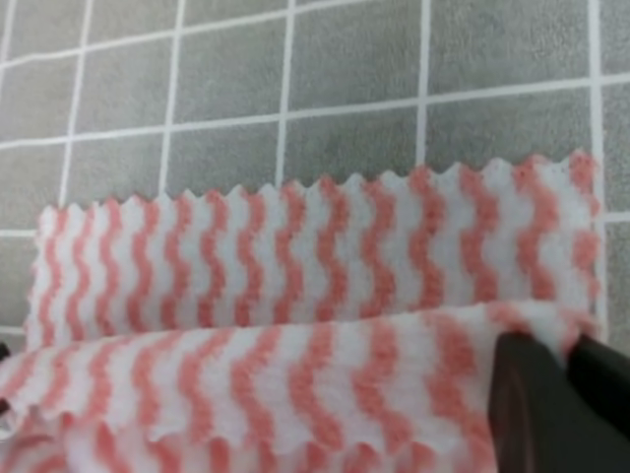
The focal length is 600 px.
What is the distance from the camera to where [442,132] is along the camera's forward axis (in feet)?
0.591

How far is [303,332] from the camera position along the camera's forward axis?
15.1 centimetres

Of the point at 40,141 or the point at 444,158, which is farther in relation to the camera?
the point at 40,141

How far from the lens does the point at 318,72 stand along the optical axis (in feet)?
0.661

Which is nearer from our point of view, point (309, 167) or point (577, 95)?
point (577, 95)

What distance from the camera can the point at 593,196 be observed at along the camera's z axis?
0.161m

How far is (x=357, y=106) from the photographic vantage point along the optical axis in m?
0.193

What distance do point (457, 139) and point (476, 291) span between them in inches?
1.80

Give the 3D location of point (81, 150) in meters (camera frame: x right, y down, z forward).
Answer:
(-0.088, -0.041, 0.238)

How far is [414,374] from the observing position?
0.435 feet

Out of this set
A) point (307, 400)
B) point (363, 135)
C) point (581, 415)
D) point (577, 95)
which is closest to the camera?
point (581, 415)

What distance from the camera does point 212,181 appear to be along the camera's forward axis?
0.690ft

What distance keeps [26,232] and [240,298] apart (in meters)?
0.104

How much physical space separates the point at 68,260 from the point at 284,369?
0.397ft

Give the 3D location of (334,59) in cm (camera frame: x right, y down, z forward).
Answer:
(1.0, -6.5, 20.0)

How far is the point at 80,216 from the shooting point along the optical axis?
0.230 m

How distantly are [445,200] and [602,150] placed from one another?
43 millimetres

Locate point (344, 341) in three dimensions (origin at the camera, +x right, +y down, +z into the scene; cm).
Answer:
(1.0, 2.1, 14.3)

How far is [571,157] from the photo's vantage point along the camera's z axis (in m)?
0.165

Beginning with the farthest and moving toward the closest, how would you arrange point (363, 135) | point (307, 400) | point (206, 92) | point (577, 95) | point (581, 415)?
1. point (206, 92)
2. point (363, 135)
3. point (577, 95)
4. point (307, 400)
5. point (581, 415)

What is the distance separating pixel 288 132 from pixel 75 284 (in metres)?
0.099

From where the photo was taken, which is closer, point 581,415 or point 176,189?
point 581,415
